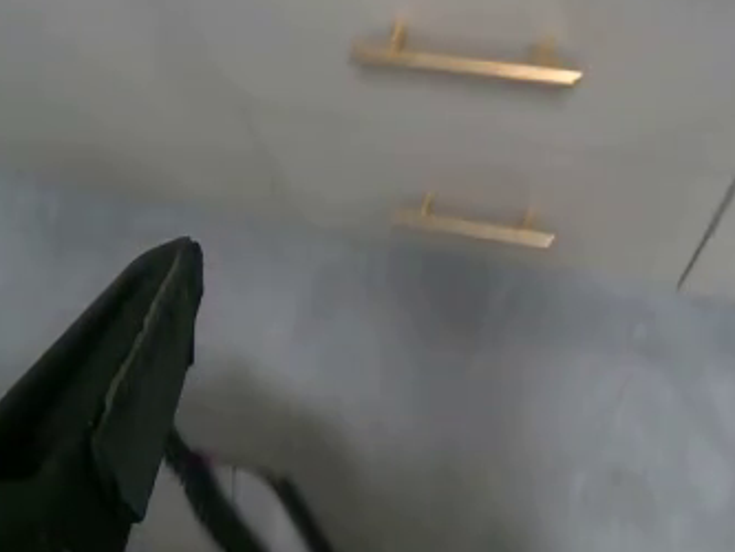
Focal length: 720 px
| the grey floor seen at x=499, y=460 z-depth | 0.71 metres. |
| more distant of the point at x=453, y=418 / the point at x=69, y=261 | The point at x=69, y=261. |
| distance camera to the point at x=250, y=356 | 0.80 metres. |
| the point at x=667, y=171 or the point at x=318, y=217 in front | The point at x=667, y=171. |
| the point at x=725, y=241 or the point at x=29, y=263 farther away | The point at x=29, y=263. |
